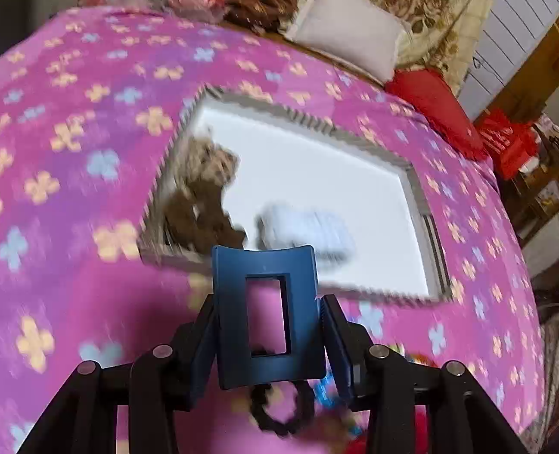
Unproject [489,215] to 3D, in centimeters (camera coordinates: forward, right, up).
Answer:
(53.5, 55.0, 3.3)

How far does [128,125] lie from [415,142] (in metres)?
0.56

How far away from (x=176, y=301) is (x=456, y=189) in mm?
591

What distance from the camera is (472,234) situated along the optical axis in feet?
1.43

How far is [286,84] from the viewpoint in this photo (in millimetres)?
435

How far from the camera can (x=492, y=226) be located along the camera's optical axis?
51.0 centimetres

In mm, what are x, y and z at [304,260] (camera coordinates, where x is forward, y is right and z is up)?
(125, 12, -16)

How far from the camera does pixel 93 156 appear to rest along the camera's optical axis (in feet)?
0.73

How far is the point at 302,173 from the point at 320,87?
0.901 feet

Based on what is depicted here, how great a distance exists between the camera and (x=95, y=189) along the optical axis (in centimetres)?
20.7

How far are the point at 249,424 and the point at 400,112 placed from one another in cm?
64.6

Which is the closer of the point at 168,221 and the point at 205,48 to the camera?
the point at 168,221

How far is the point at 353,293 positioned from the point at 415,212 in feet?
0.68

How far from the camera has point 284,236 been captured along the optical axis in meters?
0.21

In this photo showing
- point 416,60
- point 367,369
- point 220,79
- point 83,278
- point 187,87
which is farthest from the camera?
point 416,60

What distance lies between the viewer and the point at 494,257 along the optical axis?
0.44 m

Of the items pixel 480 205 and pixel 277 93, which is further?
pixel 480 205

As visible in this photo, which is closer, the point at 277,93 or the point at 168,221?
the point at 168,221

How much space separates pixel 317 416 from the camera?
0.18 metres

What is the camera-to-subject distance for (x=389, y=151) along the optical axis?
366mm

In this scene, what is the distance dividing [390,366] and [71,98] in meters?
0.43

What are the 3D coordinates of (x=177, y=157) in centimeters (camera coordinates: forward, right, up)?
(23.5, -9.8, 6.7)

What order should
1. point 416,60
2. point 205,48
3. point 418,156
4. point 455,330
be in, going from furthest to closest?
1. point 416,60
2. point 418,156
3. point 205,48
4. point 455,330
